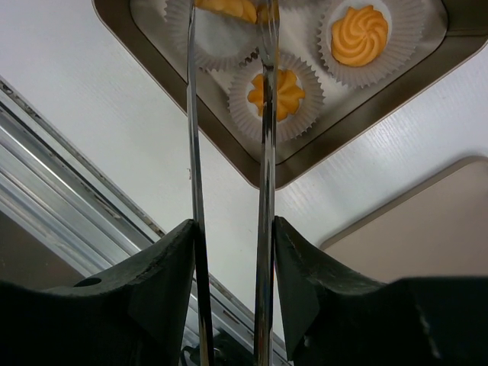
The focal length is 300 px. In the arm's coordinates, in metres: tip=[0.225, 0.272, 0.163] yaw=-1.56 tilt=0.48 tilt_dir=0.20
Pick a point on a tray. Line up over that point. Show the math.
Tray: at (351, 110)
Going straight down, the gripper lands at: (253, 148)
Error right in the image ≈ 0.082 m
Error up in the image ≈ 0.033 m
Image right, in the arm's axes = (cos(yaw), sin(yaw)) = (cos(-1.56), sin(-1.56)) = (0.011, -1.000)
Image up, in the arm's axes = (-sin(yaw), cos(yaw)) = (1.000, 0.011)
Move = error right · image right + error up · image up = 0.082 · (0.011, -1.000) + 0.033 · (1.000, 0.011) = (0.034, -0.082) m
Target = tip + move = (0.225, 0.272) + (0.034, -0.082) = (0.259, 0.190) m
Distance to move = √(0.034² + (-0.082)²) = 0.089 m
Already lined up (within 0.02 m)? 0.089 ≥ 0.02, so no
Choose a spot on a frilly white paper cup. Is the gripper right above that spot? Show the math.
Frilly white paper cup: at (404, 15)
Going straight down, the gripper lands at: (253, 148)
Error right in the image ≈ 0.107 m
Error up in the image ≈ 0.102 m
Image right, in the arm's axes = (cos(yaw), sin(yaw)) = (cos(-1.56), sin(-1.56)) = (0.011, -1.000)
Image up, in the arm's axes = (-sin(yaw), cos(yaw)) = (1.000, 0.011)
Move = error right · image right + error up · image up = 0.107 · (0.011, -1.000) + 0.102 · (1.000, 0.011) = (0.103, -0.106) m
Target = tip + move = (0.225, 0.272) + (0.103, -0.106) = (0.328, 0.166) m
Distance to move = √(0.103² + (-0.106)²) = 0.148 m
Lined up (within 0.02 m)? 0.148 ≥ 0.02, so no
